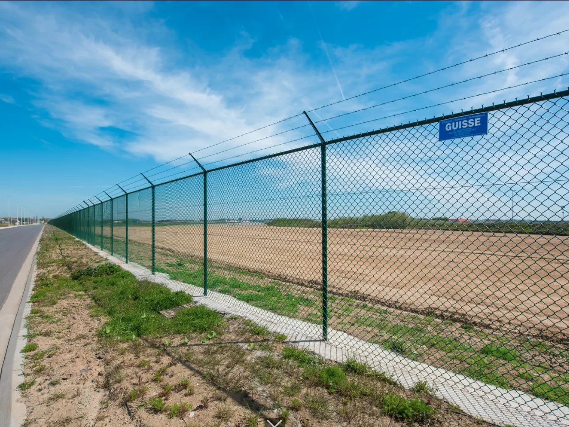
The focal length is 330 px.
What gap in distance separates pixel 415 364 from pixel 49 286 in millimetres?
7908

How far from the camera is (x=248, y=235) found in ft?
21.4

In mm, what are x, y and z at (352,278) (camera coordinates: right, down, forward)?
(1905, 1839, 9402)

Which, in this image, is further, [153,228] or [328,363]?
[153,228]

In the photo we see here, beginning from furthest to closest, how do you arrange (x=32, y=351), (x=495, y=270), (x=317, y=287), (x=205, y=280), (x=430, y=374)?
1. (x=495, y=270)
2. (x=317, y=287)
3. (x=205, y=280)
4. (x=32, y=351)
5. (x=430, y=374)

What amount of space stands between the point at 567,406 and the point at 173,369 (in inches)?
136

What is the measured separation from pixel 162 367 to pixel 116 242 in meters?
12.7

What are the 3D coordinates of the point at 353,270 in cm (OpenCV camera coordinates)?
(222, 186, 1089)

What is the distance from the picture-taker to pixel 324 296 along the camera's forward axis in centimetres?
394

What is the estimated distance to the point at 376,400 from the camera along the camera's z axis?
274cm

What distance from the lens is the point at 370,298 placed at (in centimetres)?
693

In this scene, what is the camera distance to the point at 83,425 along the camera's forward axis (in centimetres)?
255

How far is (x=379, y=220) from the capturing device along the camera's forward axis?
393 cm

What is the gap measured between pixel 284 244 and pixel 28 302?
11899 millimetres

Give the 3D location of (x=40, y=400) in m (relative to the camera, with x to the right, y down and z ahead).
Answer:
(-2.17, 1.66, 2.90)

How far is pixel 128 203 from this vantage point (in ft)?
36.0

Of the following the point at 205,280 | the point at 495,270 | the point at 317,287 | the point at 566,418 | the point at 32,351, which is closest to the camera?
the point at 566,418

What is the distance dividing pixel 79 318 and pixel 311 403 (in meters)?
4.29

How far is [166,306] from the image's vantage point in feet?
18.4

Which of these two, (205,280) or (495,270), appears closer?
(205,280)

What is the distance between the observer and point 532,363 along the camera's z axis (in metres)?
3.74

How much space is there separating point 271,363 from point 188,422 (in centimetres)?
106
